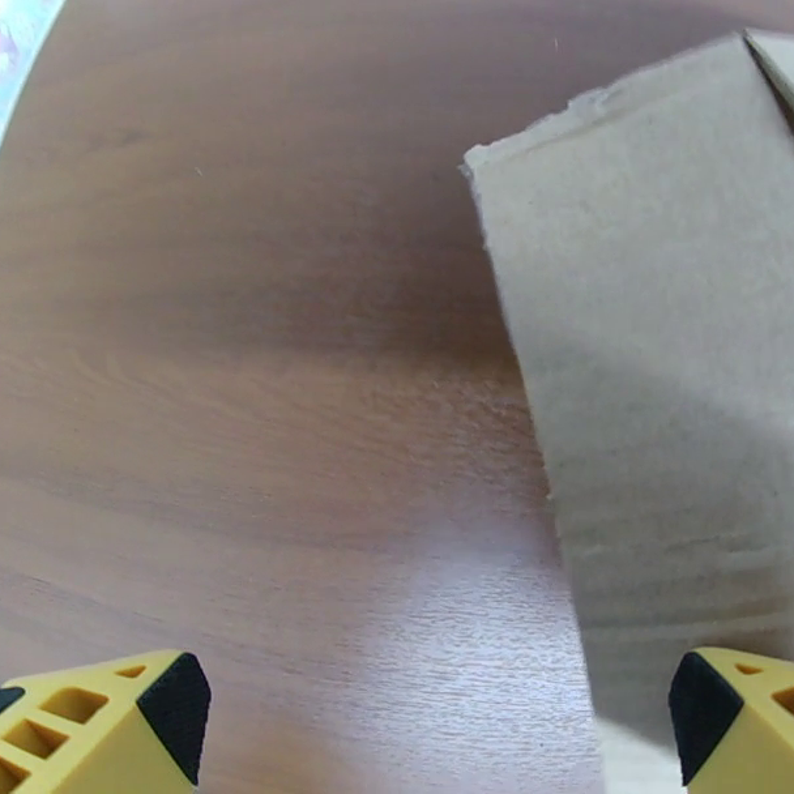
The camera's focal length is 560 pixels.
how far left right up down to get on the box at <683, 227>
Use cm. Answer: right by 4.1 centimeters; up by 7.3 centimeters
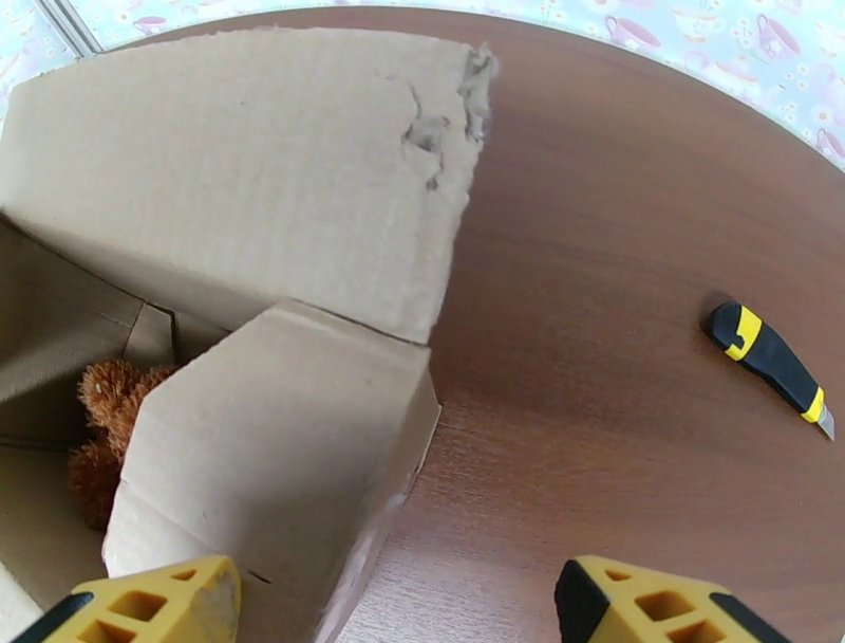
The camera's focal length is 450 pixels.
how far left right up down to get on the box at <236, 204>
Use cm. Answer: left by 4.2 centimeters; up by 7.2 centimeters
